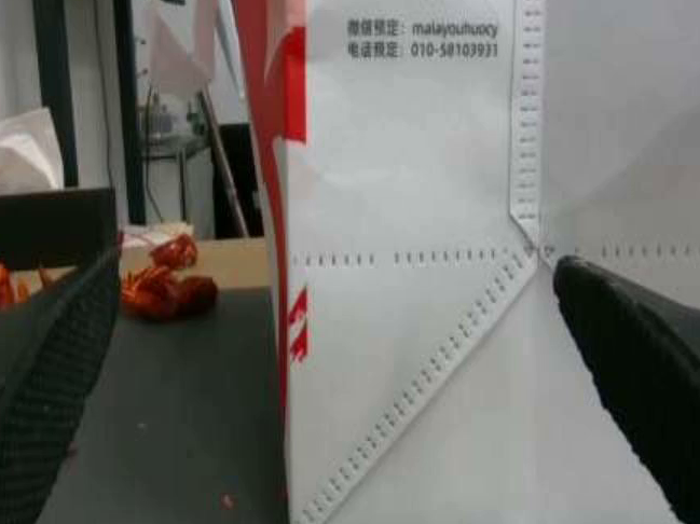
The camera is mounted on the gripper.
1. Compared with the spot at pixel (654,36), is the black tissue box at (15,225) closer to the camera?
Nope.
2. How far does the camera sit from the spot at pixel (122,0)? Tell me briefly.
Looks like 1179 mm.
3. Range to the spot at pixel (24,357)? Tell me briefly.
75 mm, roughly.
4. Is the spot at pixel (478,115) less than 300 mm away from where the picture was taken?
Yep.
